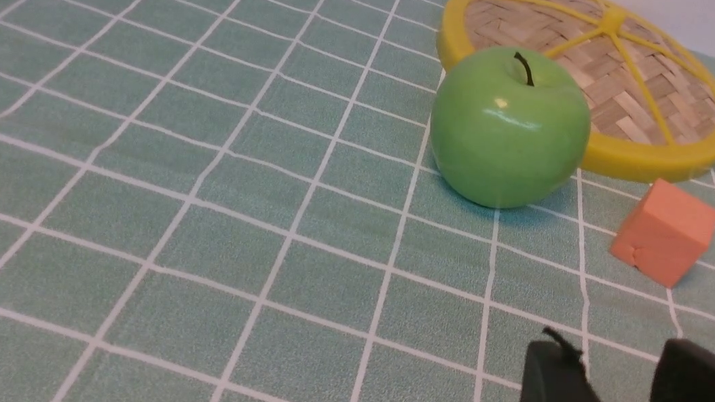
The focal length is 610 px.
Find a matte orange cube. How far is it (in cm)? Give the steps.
Pixel: (662, 239)
Opposite edges: (642, 272), (690, 195)
Apparent size = √((690 - 642)² + (272 - 195)²) = 91 px
Real size ≈ 4.7 cm
Distance = focal length × real size / apparent size = 610 × 4.7 / 91 = 31.5 cm
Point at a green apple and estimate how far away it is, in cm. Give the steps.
Pixel: (511, 117)
Opposite edges: (431, 112), (586, 145)
Apparent size = √((586 - 431)² + (145 - 112)²) = 158 px
Real size ≈ 7.7 cm
Distance = focal length × real size / apparent size = 610 × 7.7 / 158 = 29.7 cm
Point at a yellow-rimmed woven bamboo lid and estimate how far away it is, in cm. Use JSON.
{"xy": [656, 98], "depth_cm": 40.5}
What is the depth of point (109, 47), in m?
0.34
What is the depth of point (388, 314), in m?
0.27
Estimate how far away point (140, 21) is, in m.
0.36
